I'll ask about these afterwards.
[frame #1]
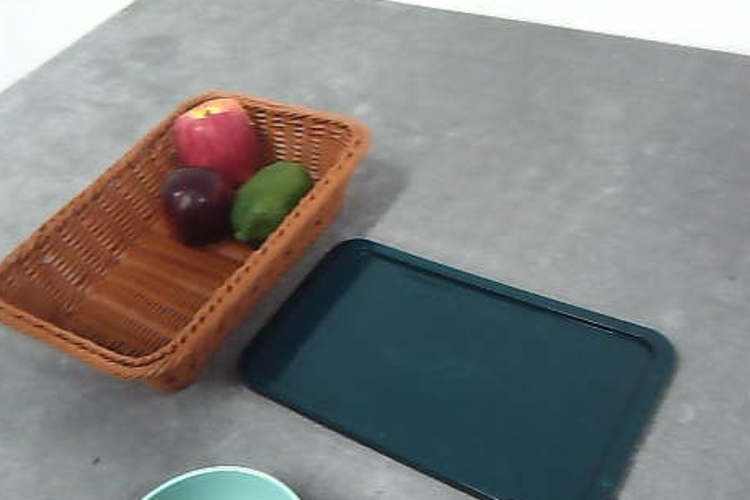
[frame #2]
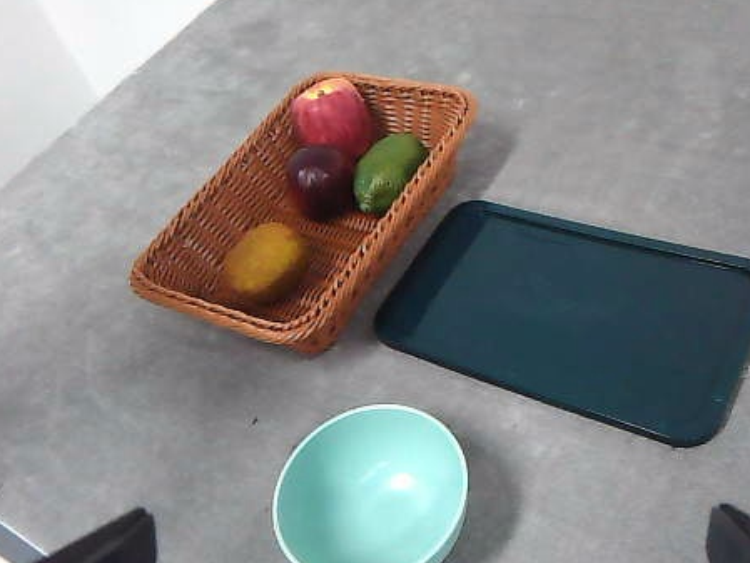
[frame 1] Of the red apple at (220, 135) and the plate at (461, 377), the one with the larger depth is the red apple.
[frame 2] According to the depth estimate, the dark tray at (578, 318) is 0.555 meters from the camera.
